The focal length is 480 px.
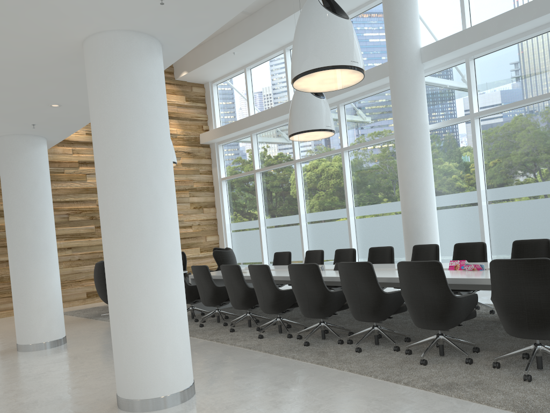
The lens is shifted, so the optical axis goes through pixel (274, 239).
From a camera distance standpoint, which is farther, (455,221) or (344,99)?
(344,99)

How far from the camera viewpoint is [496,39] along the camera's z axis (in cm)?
811

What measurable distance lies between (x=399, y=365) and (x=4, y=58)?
14.8ft

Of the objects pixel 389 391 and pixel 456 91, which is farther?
pixel 456 91

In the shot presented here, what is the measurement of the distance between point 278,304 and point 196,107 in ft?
32.7

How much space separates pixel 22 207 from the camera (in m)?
6.79

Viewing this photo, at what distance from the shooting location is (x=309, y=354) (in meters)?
5.13

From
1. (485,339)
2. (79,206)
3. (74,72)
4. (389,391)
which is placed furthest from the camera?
(79,206)

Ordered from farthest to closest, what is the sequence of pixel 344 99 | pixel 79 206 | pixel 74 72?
pixel 79 206
pixel 344 99
pixel 74 72

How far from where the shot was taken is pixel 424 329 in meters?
5.81

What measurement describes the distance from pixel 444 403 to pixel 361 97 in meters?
8.48

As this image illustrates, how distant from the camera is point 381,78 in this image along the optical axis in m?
9.73

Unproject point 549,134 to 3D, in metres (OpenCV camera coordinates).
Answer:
(4.54, -1.74, 7.88)

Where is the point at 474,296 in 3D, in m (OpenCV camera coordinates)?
(1.85, 0.53, 4.41)

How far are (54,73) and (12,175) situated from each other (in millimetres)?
2750

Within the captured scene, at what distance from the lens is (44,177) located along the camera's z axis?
276 inches

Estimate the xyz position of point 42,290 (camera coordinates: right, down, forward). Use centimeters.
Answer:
(-335, 73, 687)

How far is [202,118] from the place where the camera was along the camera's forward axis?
1456 cm

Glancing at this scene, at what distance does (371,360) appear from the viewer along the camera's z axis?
4716 millimetres

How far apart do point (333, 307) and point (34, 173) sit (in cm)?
470

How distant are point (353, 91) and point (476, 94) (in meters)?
2.66

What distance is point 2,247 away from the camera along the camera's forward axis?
439 inches
